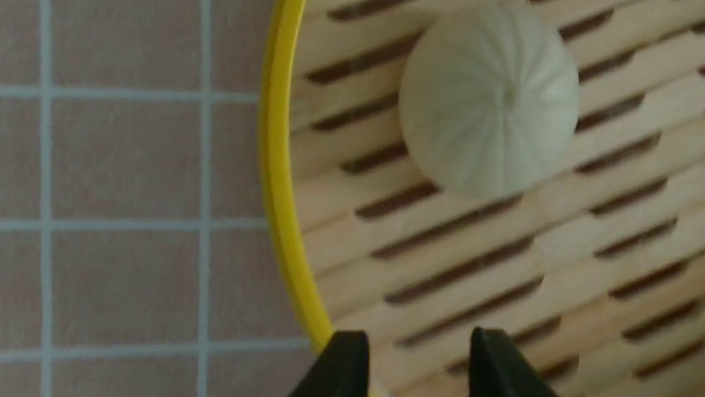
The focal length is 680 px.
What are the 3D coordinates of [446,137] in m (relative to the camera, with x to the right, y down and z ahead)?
(0.029, -0.019, 0.212)

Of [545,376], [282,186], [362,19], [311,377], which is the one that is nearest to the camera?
[311,377]

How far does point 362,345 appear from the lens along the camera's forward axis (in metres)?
0.106

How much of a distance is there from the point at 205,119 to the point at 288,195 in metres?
0.071

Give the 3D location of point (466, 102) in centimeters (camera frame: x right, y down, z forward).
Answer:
(3.6, -3.0, 21.1)

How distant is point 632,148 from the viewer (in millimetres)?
222

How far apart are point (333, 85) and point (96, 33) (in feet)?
0.253

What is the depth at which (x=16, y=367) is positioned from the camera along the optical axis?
22.5 cm

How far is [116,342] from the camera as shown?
22.8 centimetres

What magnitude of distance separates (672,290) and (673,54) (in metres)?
0.079

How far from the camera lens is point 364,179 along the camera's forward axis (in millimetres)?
210

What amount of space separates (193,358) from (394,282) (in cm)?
7.4

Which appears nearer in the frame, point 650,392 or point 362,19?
point 362,19

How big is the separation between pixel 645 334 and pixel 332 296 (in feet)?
0.359

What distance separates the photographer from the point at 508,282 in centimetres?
21.7

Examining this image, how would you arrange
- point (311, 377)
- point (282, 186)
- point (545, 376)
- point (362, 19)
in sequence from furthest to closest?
point (545, 376)
point (362, 19)
point (282, 186)
point (311, 377)

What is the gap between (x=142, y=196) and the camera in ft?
0.741

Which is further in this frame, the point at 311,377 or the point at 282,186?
the point at 282,186

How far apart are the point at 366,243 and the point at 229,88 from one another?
0.069 meters

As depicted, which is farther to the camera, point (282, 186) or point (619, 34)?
point (619, 34)

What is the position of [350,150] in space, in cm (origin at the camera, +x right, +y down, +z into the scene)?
(-0.1, -1.5, 20.9)

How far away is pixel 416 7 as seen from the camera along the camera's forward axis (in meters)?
0.207

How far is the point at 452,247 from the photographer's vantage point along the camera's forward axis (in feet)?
0.705
